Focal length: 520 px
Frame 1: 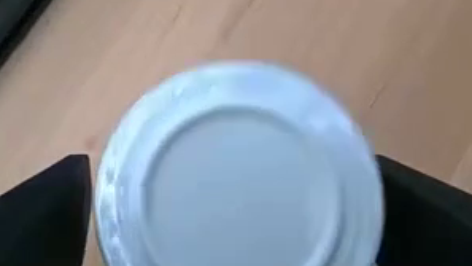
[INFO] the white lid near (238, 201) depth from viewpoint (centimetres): 7.7
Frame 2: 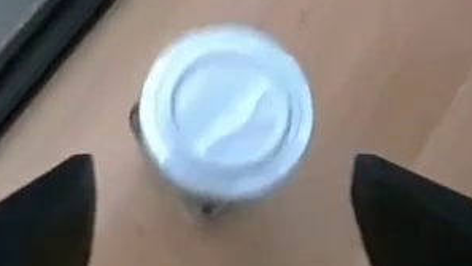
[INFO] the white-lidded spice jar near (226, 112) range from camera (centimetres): 13.0
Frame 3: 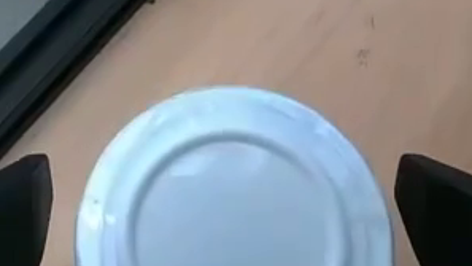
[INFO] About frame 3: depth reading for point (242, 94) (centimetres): 7.7
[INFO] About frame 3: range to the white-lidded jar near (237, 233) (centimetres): 7.2
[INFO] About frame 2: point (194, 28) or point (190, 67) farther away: point (194, 28)
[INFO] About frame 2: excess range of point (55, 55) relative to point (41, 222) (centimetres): 15.0
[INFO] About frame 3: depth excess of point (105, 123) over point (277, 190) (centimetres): 10.9
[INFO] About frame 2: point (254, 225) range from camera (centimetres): 23.1
